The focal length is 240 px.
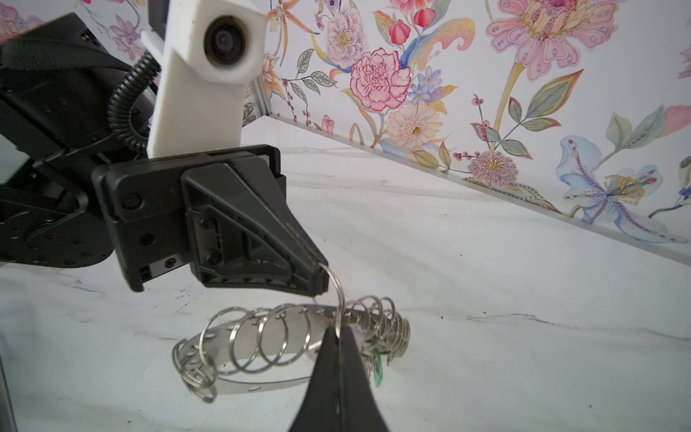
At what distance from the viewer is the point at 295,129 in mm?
750

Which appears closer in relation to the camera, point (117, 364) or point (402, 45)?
point (117, 364)

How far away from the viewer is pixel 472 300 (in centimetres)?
36.1

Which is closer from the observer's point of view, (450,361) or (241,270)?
(241,270)

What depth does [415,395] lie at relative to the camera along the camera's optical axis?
29.0 cm

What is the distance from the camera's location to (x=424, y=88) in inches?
19.97

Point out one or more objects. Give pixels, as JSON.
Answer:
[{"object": "wire ring", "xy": [340, 294]}]

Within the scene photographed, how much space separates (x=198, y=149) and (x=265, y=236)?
7.2 centimetres

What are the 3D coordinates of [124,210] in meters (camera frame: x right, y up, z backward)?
(-0.092, -0.003, -0.105)

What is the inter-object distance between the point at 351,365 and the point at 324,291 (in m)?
0.04

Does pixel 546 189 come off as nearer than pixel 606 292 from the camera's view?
No

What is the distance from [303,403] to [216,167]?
10.5 centimetres

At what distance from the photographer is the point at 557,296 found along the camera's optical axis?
355 millimetres

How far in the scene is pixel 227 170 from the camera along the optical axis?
12.4 cm

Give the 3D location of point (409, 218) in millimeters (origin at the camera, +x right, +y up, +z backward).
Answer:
(144, -26, -477)

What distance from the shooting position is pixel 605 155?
0.39 m

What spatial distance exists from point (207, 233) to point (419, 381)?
1.009 ft

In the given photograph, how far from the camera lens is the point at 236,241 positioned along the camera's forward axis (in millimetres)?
135
